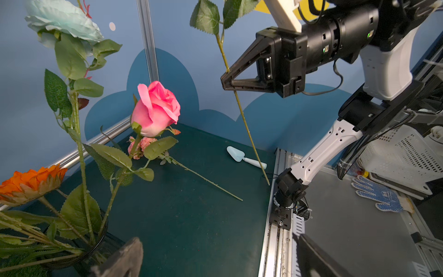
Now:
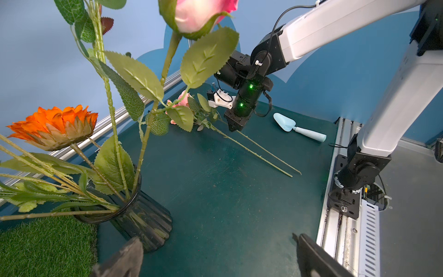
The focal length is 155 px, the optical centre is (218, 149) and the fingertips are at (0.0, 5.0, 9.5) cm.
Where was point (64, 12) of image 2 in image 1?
[50, 103]
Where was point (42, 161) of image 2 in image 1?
[12, 217]
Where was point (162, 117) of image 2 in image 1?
[130, 175]
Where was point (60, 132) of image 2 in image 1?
[33, 190]
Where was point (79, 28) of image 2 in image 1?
[60, 110]
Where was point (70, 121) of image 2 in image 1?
[44, 180]
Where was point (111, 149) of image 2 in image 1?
[78, 197]
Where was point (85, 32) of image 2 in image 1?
[64, 110]
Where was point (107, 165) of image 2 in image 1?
[74, 211]
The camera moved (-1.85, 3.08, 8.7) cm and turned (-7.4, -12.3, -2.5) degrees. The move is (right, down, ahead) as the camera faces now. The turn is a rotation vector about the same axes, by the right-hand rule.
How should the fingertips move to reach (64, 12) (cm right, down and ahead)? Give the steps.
Match in image 1: (50, 103)
Lens distortion: small
Without the rotation = (50, 103) rotated by (7.4, 12.3, 2.5) degrees = (106, 85)
Disparity in y = 85 − 12 = 73 px
Pixels from centre = 85 − 149 = -64 px
Depth = (focal length × move down − pixels from centre × move ahead) ÷ disparity = (155 × 3.08 − (-64) × 8.7) ÷ 73 = (477.4 − (-556.8)) ÷ 73 = 1034.2 ÷ 73 = 14.2 cm
Right of the camera ≈ -14.1 cm
Down from the camera ≈ -11.8 cm
From the fingertips = (right, down, depth) − fingertips = (-14.1, -11.8, 14.2) − (0.0, 5.0, 9.5) = (-14.1, -16.8, 4.7) cm
Would the fingertips close on that exact spot? no
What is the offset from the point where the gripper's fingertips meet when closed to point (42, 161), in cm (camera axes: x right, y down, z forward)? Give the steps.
Match in image 1: (12, 217)
Lens distortion: small
Without the rotation = (12, 217) rotated by (7.4, 12.3, 2.5) degrees = (88, 177)
Disparity in x = 88 − 42 = 46 px
Pixels from centre = 88 − 218 = -130 px
Depth = (focal length × move right − pixels from centre × move ahead) ÷ disparity = (155 × (-1.85) − (-130) × 8.7) ÷ 46 = (-286.75 − (-1131)) ÷ 46 = 844.25 ÷ 46 = 18.4 cm
Right of the camera ≈ -20.9 cm
Down from the camera ≈ 1.1 cm
From the fingertips = (right, down, depth) − fingertips = (-20.9, 1.1, 18.4) − (0.0, 5.0, 9.5) = (-20.9, -3.9, 8.9) cm
Would the fingertips close on that exact spot? no
